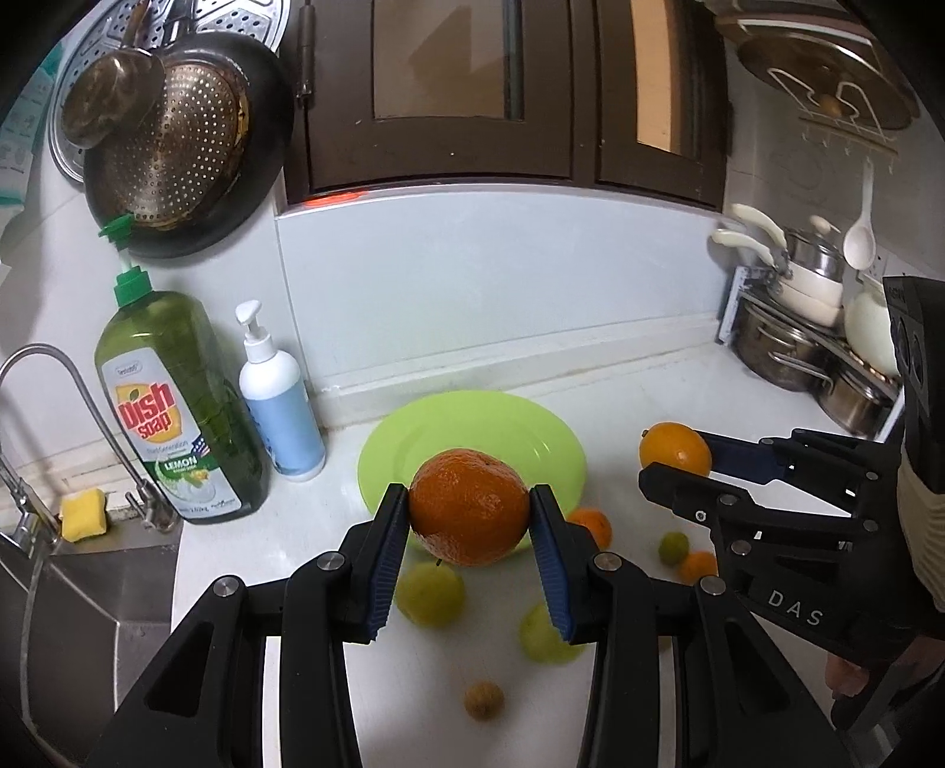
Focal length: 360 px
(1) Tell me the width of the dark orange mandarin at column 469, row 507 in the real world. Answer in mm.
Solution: 37mm
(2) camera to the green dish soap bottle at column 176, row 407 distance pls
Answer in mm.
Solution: 214mm
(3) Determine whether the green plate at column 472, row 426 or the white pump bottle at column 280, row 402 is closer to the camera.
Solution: the white pump bottle
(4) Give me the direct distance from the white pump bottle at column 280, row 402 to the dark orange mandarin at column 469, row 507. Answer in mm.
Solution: 247mm
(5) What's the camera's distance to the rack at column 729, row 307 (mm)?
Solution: 538mm
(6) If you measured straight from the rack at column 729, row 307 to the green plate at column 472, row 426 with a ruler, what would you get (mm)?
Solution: 546mm
